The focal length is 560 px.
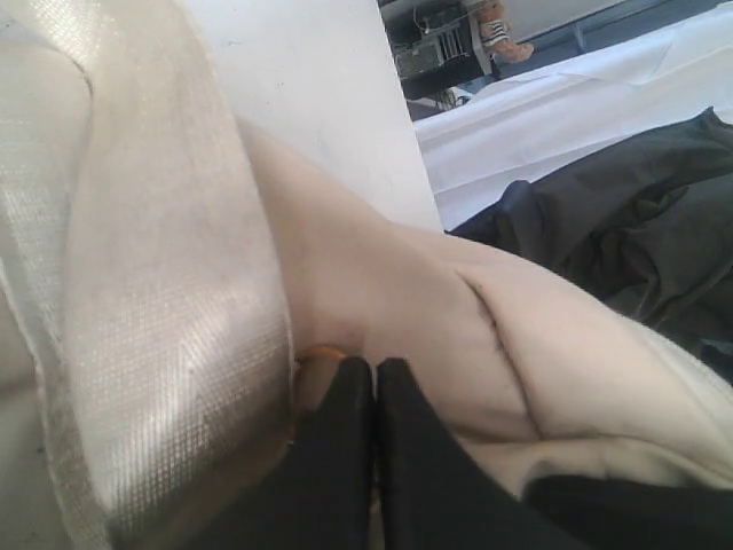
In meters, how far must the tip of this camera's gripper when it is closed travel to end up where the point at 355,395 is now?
0.024

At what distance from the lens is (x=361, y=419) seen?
3.52 inches

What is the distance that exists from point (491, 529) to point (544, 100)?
2.068 m

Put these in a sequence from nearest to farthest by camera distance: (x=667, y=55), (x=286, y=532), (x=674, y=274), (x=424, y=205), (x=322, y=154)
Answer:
(x=286, y=532) < (x=322, y=154) < (x=424, y=205) < (x=674, y=274) < (x=667, y=55)

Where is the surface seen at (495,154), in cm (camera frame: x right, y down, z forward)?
(45.9, -33.6, 198.5)

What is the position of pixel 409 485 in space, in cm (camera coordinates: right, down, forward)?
(0.6, 3.0, 7.2)

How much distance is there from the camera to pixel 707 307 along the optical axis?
893mm

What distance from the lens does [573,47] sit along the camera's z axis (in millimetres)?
3433

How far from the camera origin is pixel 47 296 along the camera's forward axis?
0.404 ft

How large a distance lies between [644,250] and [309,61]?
2.298 feet

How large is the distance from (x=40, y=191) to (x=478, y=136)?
198.7 centimetres

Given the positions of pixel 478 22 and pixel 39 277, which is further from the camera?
pixel 478 22

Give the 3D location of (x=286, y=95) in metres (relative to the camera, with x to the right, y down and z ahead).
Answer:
(-0.051, -0.100, 0.367)

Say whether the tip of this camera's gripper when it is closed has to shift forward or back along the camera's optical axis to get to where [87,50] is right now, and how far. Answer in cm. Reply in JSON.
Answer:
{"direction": "forward", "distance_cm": 3.0}

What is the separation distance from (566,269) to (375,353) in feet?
2.826

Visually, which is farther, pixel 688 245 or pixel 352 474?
pixel 688 245

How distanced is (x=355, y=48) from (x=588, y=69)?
5.516 feet

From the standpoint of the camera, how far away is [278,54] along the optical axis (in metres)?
0.373

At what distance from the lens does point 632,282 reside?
919mm

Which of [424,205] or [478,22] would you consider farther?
[478,22]

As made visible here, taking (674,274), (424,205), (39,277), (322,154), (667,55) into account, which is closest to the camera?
(39,277)

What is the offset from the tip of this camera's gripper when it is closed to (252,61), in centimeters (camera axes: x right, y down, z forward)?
(-6.9, -14.5, 22.2)

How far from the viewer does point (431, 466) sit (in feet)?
0.250

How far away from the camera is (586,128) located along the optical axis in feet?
6.151

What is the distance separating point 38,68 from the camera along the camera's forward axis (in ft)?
0.468

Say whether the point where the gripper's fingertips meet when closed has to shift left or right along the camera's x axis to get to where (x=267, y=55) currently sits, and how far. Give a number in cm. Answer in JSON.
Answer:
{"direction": "left", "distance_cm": 6.3}

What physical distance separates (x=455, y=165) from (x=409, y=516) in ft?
6.632
